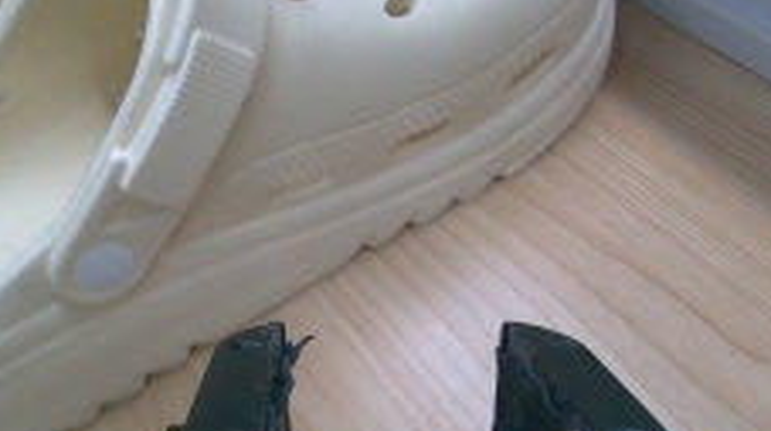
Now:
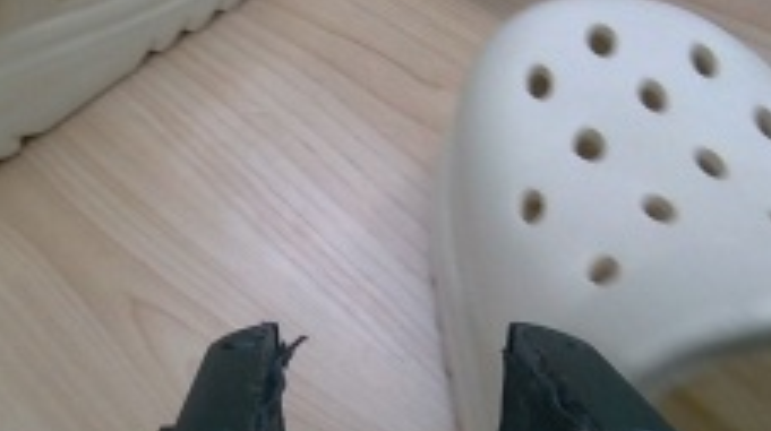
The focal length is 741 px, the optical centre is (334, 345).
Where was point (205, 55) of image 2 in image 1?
[431, 259]
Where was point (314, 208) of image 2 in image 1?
out of view
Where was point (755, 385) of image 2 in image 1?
out of view
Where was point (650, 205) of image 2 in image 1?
out of view
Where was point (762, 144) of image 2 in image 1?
out of view
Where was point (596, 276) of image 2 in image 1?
out of view
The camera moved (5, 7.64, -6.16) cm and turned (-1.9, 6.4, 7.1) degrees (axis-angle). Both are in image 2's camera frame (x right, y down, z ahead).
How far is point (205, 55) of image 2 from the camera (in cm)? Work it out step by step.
In image 1: (431, 259)
Lens distortion: small
With the camera's turn undone = (431, 259) rotated by (1.9, -6.4, -7.1) degrees = (335, 229)
Parallax in y = 229 - 55 = 174 px
Pixels from centre = 229 - 345 = -116 px
Depth = (focal length × move down - pixels from centre × move ahead) / parallax = (741 × 7.64 - (-116) × (-6.16)) / 174 = (5661.24 - 714.56) / 174 = 4946.68 / 174 = 28.4 cm
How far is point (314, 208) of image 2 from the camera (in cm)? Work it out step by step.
In image 1: out of view, so can't triangulate
Depth by eye ≈ 24.8 cm
